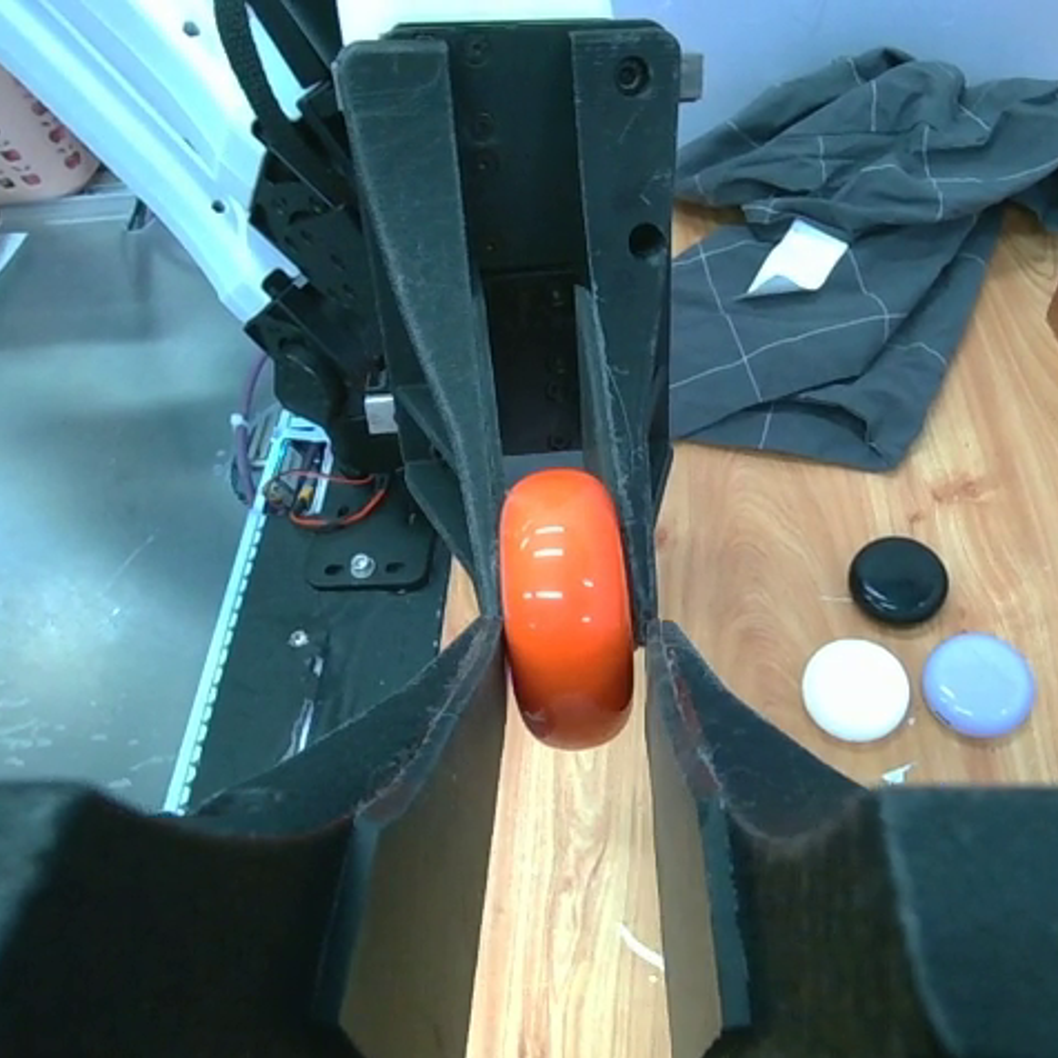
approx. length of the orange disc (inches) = 2
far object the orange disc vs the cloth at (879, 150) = cloth
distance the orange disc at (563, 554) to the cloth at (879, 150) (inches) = 20
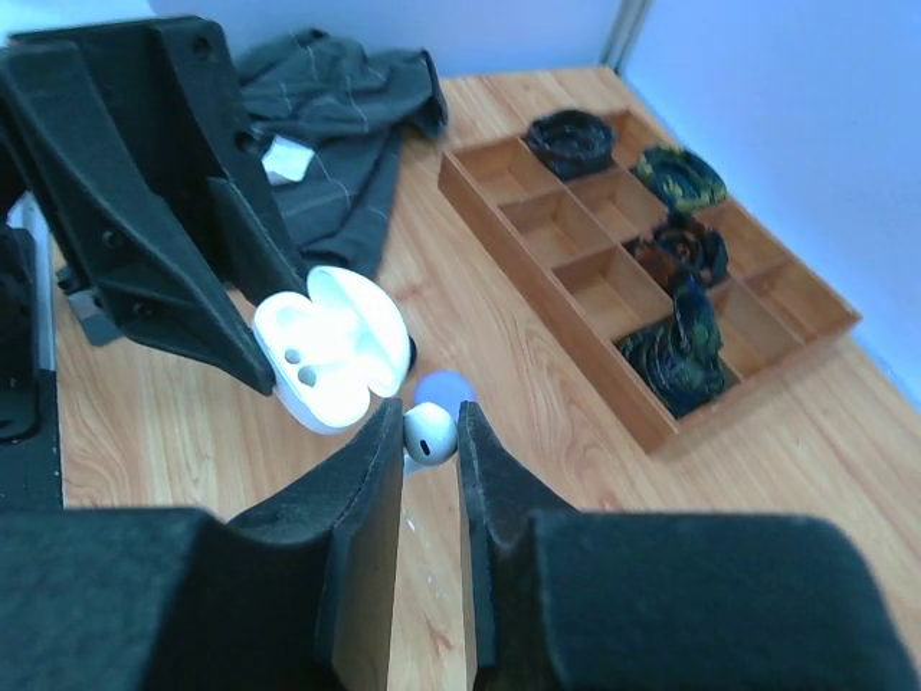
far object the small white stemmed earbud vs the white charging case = white charging case
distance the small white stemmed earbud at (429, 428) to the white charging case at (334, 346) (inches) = 2
